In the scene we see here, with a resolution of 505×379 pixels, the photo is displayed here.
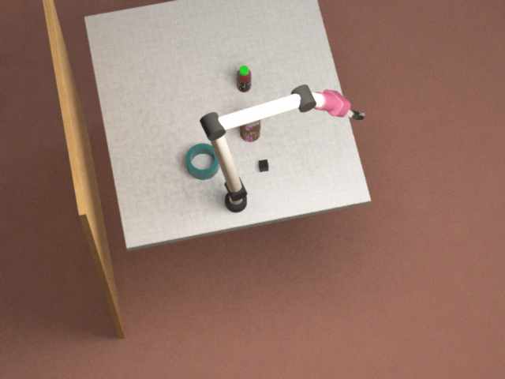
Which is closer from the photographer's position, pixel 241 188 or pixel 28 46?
pixel 241 188

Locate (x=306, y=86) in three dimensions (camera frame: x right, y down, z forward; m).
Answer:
(0.147, -0.281, 3.393)

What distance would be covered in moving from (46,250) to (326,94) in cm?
171.9

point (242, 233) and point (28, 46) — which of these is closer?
point (242, 233)

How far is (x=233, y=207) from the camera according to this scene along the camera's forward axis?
3846 millimetres

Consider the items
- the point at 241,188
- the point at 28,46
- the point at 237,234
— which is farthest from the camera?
the point at 28,46

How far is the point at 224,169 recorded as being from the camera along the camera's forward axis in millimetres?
3573

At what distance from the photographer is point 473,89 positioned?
5.057 metres

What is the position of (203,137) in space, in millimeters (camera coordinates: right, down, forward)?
(-155, -165, 3976)

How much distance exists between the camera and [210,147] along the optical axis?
3911 mm

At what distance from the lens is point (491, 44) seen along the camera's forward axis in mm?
5139

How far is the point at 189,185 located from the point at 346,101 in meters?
0.655

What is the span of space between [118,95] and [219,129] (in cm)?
83.0

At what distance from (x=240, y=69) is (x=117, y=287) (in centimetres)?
117.6

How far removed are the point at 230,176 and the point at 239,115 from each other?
343 mm

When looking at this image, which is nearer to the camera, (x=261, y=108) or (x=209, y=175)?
(x=261, y=108)

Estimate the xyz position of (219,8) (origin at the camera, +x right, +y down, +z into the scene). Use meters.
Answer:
(-0.109, -0.605, 4.163)

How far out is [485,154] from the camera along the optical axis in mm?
4945

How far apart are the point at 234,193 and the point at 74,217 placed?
4.103 feet

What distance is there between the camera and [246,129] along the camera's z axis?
3884mm

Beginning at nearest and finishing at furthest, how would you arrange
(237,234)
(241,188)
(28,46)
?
(241,188)
(237,234)
(28,46)

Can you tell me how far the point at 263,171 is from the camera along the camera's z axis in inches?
154.76

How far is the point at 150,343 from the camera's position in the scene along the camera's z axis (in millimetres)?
4634
